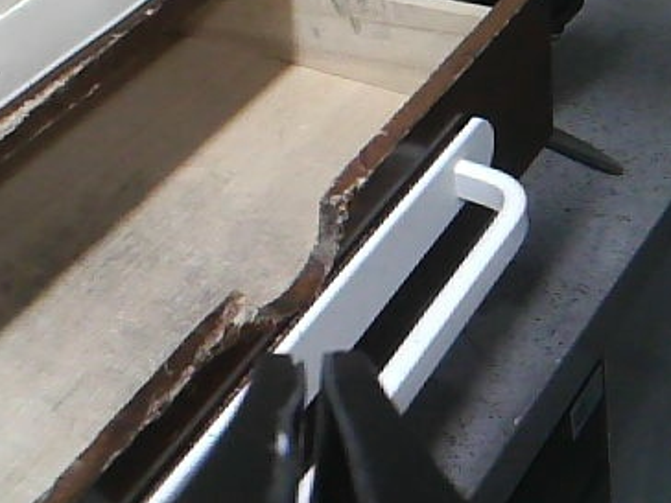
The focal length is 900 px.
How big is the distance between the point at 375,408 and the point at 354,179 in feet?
0.599

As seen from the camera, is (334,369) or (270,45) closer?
(334,369)

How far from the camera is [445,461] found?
0.420 metres

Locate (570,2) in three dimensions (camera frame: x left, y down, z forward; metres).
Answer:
(-0.131, -0.139, 0.498)

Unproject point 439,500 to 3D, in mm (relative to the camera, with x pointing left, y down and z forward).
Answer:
(-8, 20, 77)

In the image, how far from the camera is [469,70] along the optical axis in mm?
306

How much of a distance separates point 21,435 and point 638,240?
1.062 ft

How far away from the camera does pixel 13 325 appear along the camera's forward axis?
35.3cm

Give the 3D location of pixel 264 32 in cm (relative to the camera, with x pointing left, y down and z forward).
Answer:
(3.5, -10.9, 44.0)

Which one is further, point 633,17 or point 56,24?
point 633,17

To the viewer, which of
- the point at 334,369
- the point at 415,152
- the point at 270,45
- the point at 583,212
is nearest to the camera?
the point at 334,369

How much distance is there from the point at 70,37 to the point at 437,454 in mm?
243

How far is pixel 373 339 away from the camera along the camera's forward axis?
0.304 meters

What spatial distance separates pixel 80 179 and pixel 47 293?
0.068 m

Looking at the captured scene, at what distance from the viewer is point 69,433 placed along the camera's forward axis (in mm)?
314

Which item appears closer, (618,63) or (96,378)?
(96,378)

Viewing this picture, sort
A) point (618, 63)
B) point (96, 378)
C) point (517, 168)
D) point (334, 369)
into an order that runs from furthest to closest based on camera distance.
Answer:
1. point (618, 63)
2. point (517, 168)
3. point (96, 378)
4. point (334, 369)

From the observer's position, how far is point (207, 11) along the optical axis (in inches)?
17.93

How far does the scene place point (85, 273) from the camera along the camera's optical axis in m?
0.365

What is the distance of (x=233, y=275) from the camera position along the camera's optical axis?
0.353 metres

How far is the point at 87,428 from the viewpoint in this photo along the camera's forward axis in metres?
0.314

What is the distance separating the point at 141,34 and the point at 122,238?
88 mm

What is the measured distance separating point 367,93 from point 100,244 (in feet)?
0.454
